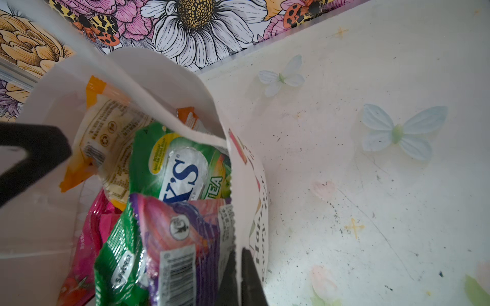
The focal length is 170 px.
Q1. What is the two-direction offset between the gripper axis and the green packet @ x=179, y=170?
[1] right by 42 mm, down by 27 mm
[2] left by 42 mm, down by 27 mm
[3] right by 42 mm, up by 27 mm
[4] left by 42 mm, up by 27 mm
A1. [4] left by 42 mm, up by 27 mm

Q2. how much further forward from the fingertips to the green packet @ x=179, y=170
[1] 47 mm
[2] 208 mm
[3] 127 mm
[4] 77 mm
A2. [1] 47 mm

